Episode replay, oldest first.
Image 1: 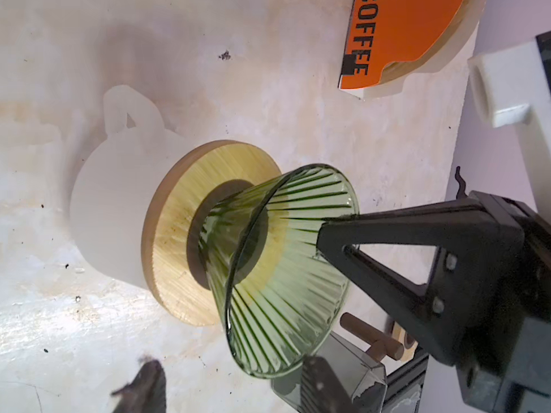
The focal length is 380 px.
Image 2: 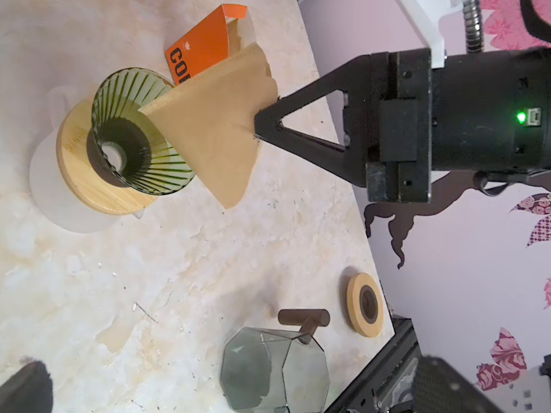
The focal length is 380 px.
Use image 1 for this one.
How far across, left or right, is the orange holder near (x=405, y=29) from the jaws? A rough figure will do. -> 18 cm to the right
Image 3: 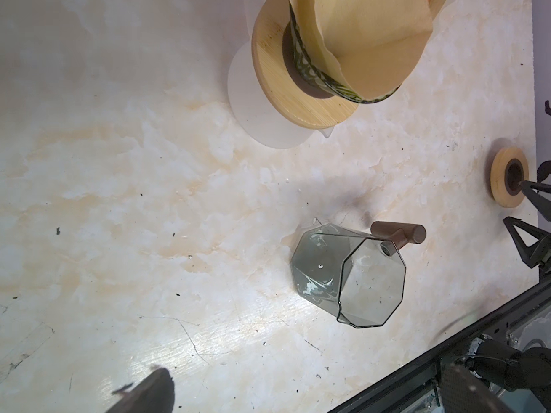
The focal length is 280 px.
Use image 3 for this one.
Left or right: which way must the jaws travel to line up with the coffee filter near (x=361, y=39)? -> Right
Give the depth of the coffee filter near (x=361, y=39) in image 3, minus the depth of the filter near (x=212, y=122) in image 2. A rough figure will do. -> -5 cm
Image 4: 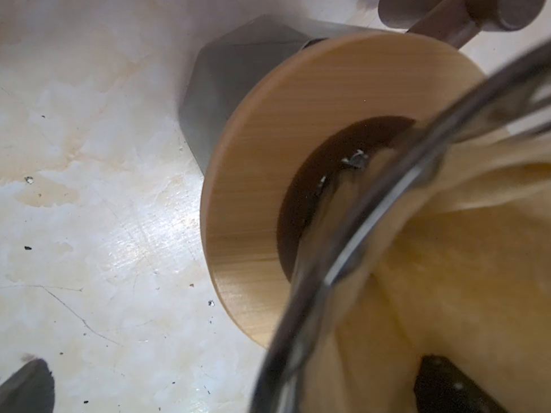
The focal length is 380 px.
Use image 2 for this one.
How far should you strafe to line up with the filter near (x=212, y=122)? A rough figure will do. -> 1 cm to the left
